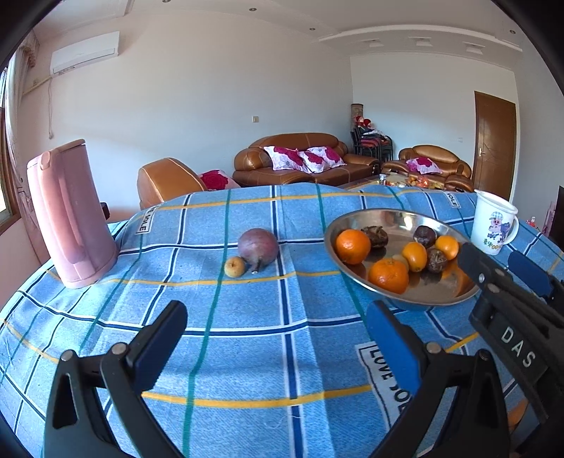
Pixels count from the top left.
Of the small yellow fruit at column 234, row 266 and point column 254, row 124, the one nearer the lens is the small yellow fruit at column 234, row 266.
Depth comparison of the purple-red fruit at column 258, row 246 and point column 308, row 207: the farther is point column 308, row 207.
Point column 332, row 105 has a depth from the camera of 332 centimetres.
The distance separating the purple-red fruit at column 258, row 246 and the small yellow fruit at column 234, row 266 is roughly 4 centimetres.
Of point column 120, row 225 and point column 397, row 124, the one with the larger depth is point column 397, row 124.
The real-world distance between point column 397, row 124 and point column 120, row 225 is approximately 446 centimetres.
